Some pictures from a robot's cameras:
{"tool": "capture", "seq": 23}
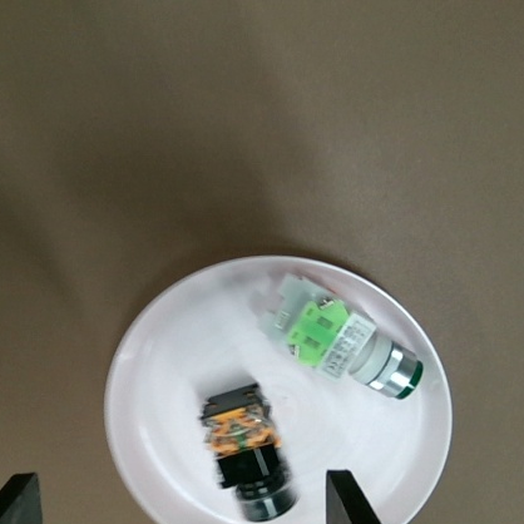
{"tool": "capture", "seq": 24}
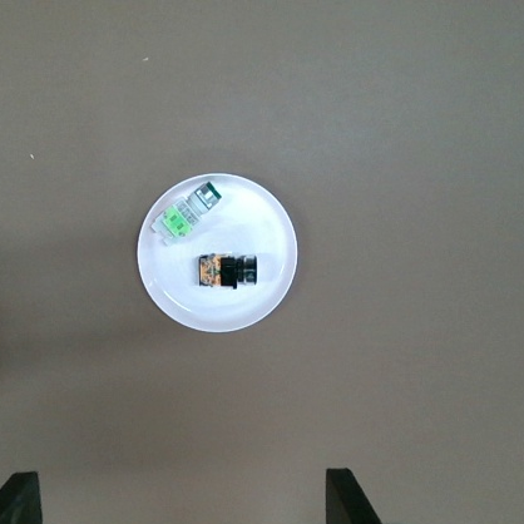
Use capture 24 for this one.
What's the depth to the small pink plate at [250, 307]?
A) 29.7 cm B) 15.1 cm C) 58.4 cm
C
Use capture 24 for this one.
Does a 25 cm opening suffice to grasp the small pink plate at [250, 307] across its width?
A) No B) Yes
B
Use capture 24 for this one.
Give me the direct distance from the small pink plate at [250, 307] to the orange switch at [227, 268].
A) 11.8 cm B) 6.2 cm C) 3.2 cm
B
